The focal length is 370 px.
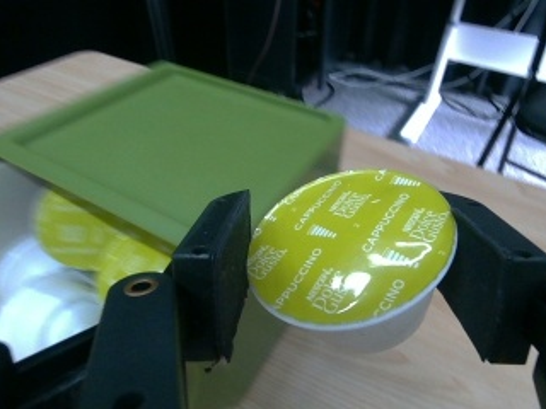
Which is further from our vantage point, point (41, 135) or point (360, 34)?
point (360, 34)

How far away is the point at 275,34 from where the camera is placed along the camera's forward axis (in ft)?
5.073

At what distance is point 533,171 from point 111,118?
152.8cm

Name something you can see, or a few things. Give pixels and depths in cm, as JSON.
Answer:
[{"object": "coffee capsule", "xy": [352, 246], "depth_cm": 8.1}]

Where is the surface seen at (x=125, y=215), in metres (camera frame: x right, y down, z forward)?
(-0.056, 0.004, 0.147)

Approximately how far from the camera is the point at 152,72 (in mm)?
249

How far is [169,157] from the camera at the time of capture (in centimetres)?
18.2

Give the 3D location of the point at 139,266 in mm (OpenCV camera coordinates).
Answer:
(-68, 32, 195)

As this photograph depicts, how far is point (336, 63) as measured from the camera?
207.2 centimetres

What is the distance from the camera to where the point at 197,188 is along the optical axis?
0.165 m

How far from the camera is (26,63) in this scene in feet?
3.625

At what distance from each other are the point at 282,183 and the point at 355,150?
264 mm

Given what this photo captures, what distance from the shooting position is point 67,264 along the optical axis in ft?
0.662

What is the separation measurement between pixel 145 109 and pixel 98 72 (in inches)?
15.73

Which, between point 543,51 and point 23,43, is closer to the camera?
point 543,51

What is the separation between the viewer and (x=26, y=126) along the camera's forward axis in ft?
0.636

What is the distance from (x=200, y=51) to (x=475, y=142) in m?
1.278

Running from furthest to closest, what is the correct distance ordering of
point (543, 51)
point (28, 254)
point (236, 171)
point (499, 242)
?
1. point (543, 51)
2. point (28, 254)
3. point (236, 171)
4. point (499, 242)
